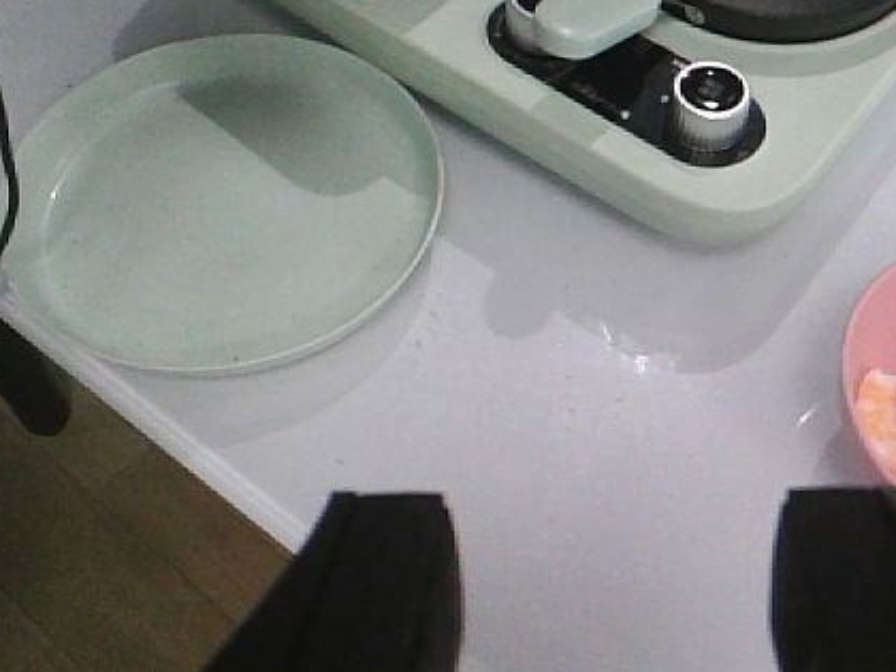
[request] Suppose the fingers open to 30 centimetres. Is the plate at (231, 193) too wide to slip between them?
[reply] No.
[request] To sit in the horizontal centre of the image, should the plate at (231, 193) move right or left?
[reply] right
